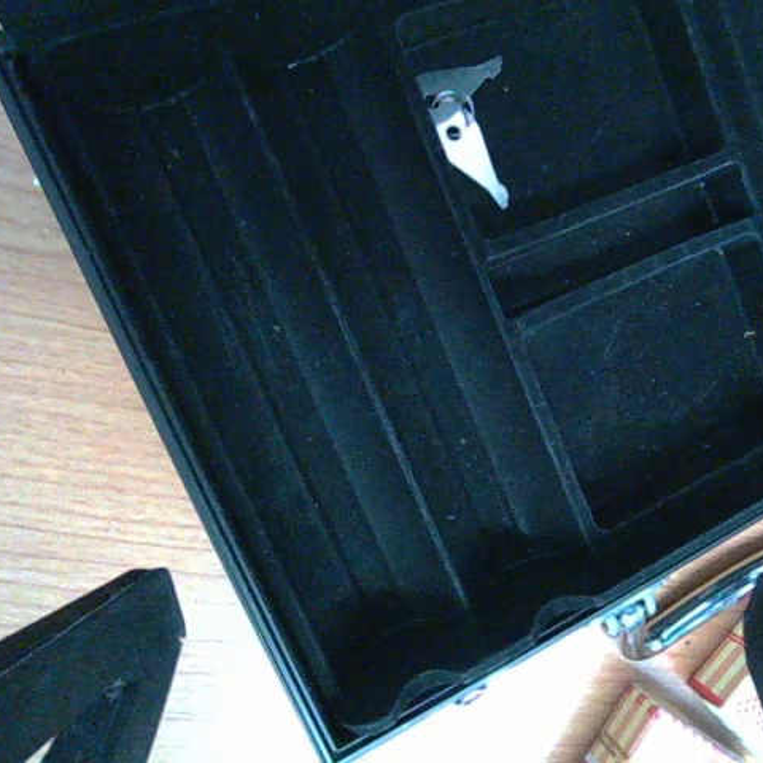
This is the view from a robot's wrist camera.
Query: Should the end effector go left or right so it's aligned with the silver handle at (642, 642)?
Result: right
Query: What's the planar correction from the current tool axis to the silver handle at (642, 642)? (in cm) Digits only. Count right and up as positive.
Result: (6.1, -9.5)
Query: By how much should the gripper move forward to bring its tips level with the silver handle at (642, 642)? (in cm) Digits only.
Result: 8.1
